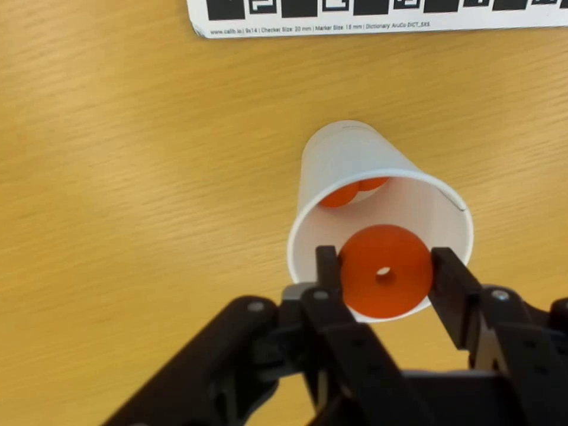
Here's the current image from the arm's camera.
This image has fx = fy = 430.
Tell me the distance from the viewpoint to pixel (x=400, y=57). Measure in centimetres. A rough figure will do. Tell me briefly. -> Estimated at 26 cm.
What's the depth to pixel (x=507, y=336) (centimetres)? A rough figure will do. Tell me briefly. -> Somewhere near 10 cm.
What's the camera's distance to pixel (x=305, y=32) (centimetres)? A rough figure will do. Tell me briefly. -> Somewhere near 25 cm.
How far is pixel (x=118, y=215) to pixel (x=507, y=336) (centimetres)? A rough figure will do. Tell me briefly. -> It's about 27 cm.
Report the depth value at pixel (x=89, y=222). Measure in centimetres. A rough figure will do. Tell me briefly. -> Close to 31 cm.
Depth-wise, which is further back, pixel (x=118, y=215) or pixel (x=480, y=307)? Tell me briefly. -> pixel (x=118, y=215)
